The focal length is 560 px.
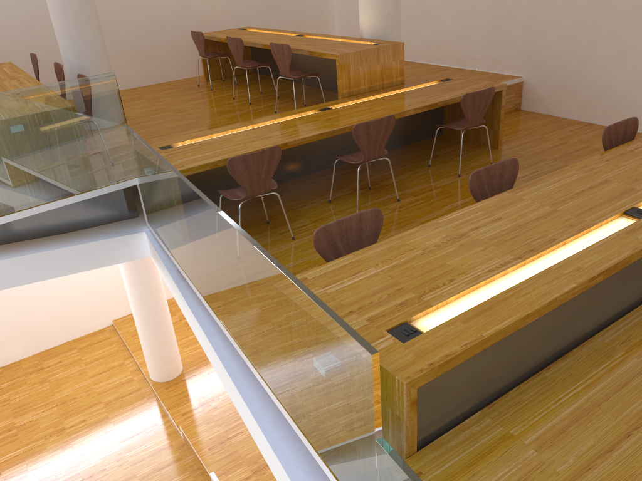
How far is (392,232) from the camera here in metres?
3.89

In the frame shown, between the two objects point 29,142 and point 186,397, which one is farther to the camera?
point 186,397

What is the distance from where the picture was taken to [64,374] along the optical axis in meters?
7.52

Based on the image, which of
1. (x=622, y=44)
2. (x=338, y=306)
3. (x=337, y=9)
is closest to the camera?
(x=338, y=306)

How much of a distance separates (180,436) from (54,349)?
2.90 m

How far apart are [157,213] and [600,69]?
4535 mm

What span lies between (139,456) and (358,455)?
510cm

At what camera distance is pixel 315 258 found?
3.64m

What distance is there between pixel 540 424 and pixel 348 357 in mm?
740

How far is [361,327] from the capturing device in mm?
1912

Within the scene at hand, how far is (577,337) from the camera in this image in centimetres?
222

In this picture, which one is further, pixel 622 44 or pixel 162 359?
pixel 162 359

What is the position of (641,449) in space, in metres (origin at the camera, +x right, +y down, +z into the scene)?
(1.01, 0.66, 1.75)

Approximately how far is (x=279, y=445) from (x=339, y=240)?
102cm

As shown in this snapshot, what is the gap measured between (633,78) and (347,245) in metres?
4.27

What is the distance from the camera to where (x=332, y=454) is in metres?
2.05

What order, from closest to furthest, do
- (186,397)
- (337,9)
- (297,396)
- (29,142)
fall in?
(297,396)
(29,142)
(186,397)
(337,9)

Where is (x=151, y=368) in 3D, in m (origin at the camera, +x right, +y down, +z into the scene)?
(-2.15, 1.63, 7.06)

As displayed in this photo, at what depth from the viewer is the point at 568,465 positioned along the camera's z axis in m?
1.72

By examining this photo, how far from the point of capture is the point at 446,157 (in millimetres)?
5189

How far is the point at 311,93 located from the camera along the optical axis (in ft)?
20.9

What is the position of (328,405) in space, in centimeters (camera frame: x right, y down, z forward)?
(3, 57, 193)

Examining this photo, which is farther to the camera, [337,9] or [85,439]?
[337,9]
